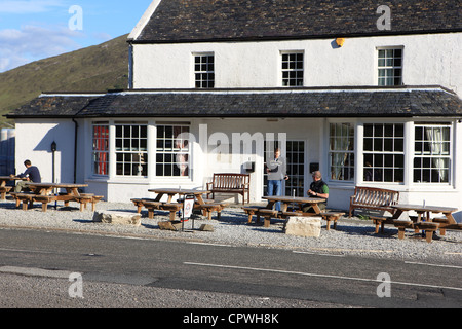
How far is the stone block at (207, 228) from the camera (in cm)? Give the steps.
Opposite edges: (199, 228), (213, 228)
Actual span ~ 35.7 cm
Span in pixels = 213 - 199 = 14 px
Focal length ~ 610 px
Depth = focal length * actual span / span in pixels = 610 * 35.7 / 14 = 1555.5 cm
